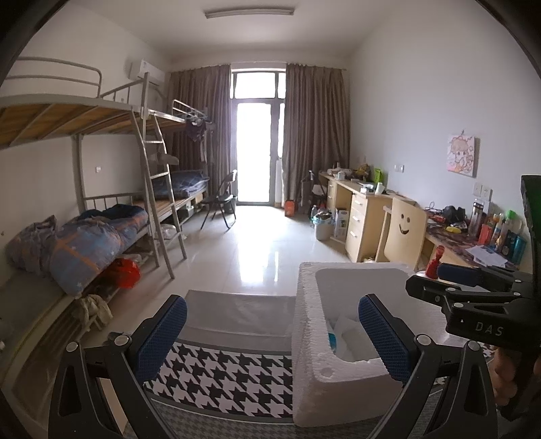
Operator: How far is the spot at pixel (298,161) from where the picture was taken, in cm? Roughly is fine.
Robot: 335 centimetres.
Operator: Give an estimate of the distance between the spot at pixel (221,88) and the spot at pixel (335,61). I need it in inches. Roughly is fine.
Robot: 82 inches.
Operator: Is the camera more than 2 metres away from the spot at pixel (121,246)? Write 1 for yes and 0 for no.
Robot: 0
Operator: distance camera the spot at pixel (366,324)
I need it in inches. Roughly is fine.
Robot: 4 inches.
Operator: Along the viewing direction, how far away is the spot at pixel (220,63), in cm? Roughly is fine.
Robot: 262 centimetres.
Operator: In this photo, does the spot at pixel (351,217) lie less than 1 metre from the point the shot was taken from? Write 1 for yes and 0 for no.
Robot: 0
